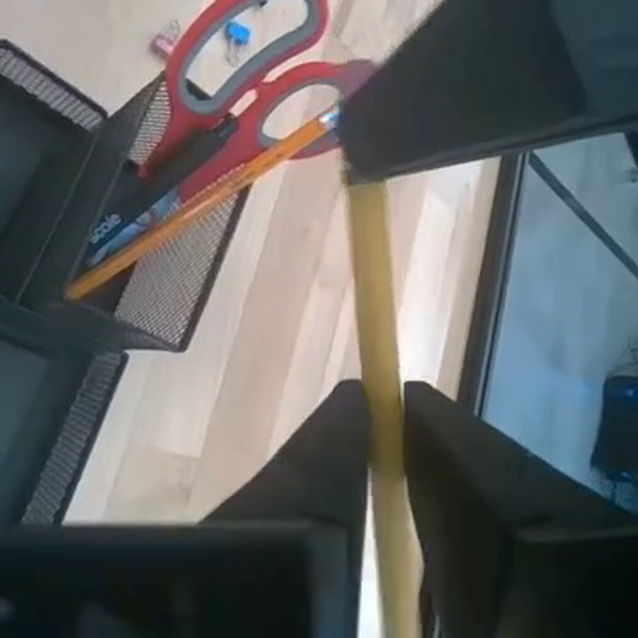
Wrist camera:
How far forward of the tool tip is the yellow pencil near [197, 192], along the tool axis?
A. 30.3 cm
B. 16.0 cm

B

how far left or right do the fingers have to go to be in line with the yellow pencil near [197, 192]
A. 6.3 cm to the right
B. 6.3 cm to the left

B

